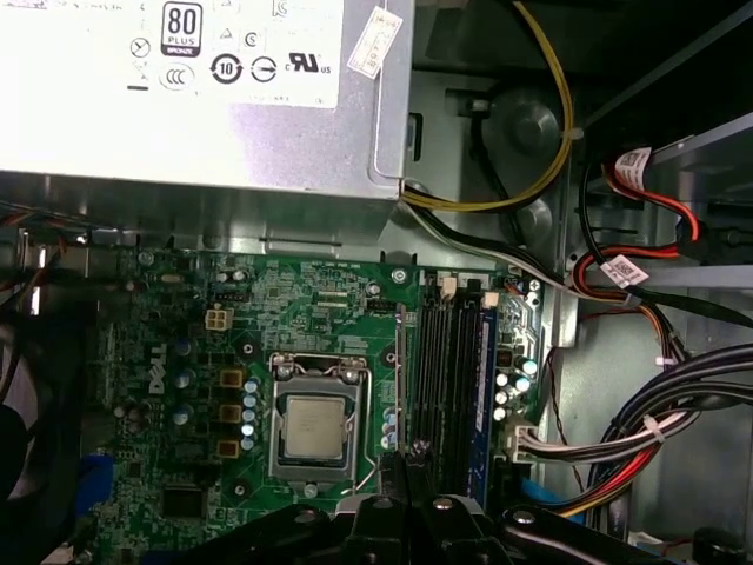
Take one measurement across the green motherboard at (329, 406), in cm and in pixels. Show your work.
True size ≈ 22.5 cm
Edge pixels: (104, 406), (530, 406)
Apparent size = 530 - 104 = 426 px
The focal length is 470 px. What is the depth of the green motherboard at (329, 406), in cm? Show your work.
Distance from the camera = focal length · true size / apparent size = 470 · 22.5 / 426 = 24.8 cm
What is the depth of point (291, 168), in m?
0.10
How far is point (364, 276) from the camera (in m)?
0.25
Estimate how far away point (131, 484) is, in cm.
24.3
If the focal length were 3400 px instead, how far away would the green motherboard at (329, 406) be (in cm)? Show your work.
Distance from the camera = focal length · true size / apparent size = 3400 · 22.5 / 426 = 179.6 cm
